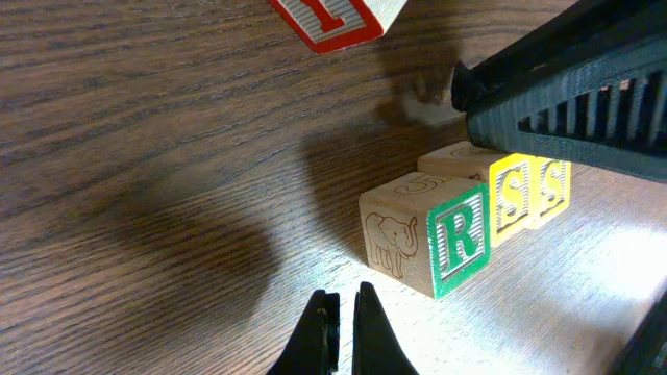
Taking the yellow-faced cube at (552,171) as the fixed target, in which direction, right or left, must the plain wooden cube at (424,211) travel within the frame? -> right
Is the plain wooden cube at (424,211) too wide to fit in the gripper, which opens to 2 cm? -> yes
